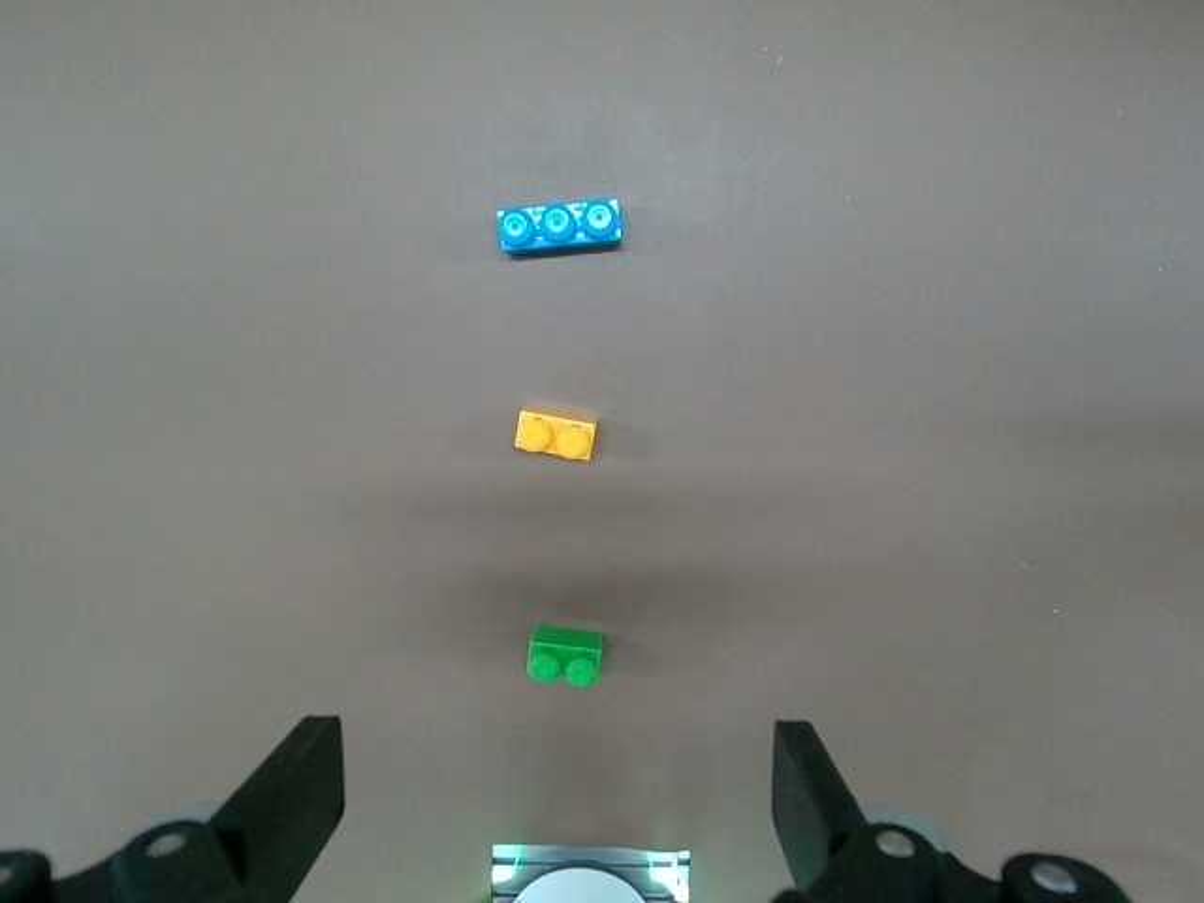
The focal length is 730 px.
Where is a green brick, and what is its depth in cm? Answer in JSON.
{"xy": [567, 651], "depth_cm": 62.9}
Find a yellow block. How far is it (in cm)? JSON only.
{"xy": [559, 433], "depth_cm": 59.2}
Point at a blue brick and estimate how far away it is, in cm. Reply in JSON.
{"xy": [561, 224], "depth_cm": 55.2}
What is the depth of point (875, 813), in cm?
70.5
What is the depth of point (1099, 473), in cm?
63.2
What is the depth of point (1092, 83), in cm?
56.6
